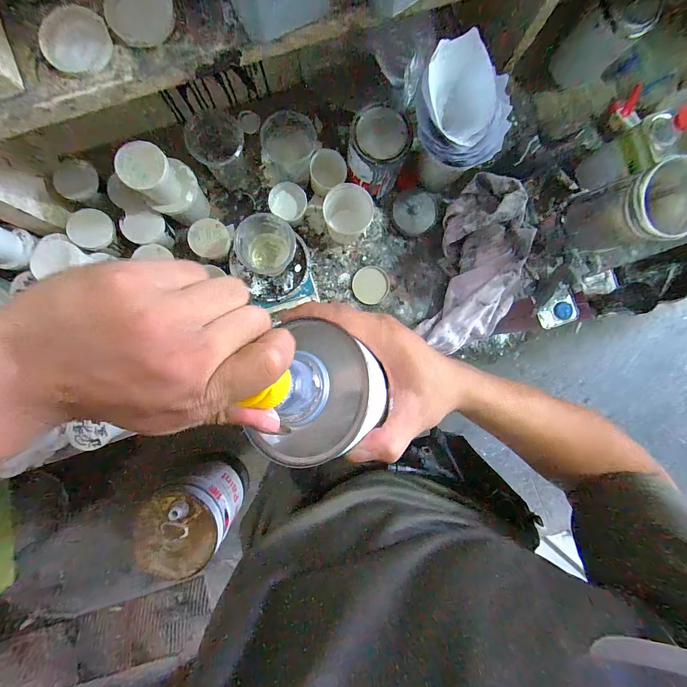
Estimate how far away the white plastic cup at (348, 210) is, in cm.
59.8
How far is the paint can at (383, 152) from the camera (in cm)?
55.3
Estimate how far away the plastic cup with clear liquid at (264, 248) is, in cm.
54.0
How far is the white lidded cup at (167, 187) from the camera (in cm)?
48.5
